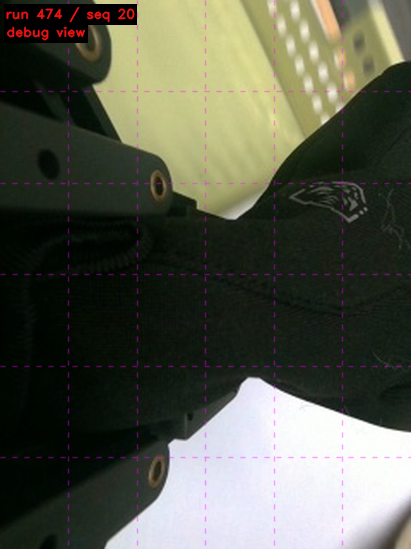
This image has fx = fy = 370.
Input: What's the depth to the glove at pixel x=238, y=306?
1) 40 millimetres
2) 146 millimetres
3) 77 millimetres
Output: 3
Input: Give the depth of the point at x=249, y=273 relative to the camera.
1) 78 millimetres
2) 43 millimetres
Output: 1
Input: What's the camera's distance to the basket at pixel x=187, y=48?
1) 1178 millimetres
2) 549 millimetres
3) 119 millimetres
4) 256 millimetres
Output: 4
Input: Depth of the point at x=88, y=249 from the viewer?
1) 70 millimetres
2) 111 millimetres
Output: 1
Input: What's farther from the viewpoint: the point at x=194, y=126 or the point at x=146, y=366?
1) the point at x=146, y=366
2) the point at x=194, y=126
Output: 2
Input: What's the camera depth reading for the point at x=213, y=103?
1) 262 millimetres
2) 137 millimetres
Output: 1
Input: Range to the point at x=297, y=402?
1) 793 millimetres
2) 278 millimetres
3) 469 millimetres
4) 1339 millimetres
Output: 2
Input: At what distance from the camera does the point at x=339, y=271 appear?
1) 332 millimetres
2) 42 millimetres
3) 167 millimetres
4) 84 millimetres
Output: 4
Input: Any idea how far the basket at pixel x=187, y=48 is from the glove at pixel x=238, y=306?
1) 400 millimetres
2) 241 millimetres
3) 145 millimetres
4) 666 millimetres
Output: 2
